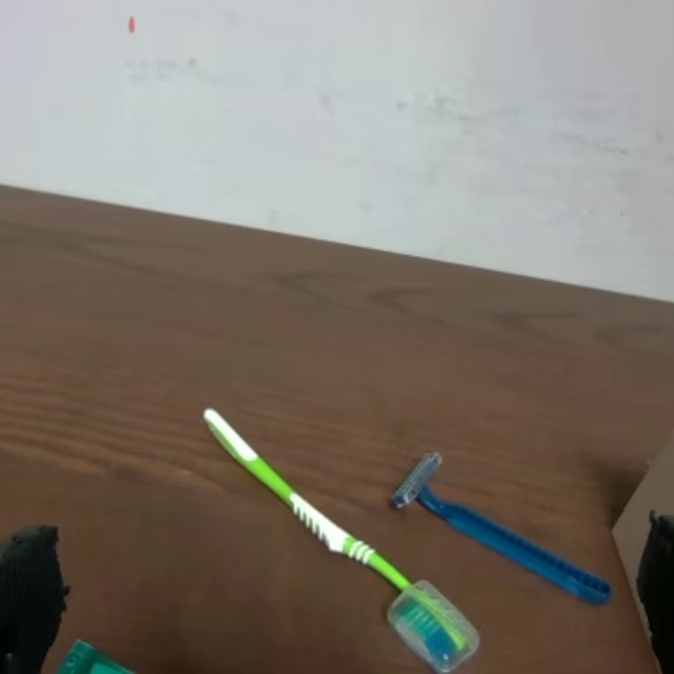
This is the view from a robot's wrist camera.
the blue razor lateral displacement from the fingertips: Right by 8cm
the blue razor depth along approach from the fingertips: 17cm
the green toothbrush left/right of gripper: Right
measured depth of the green toothbrush: 26cm
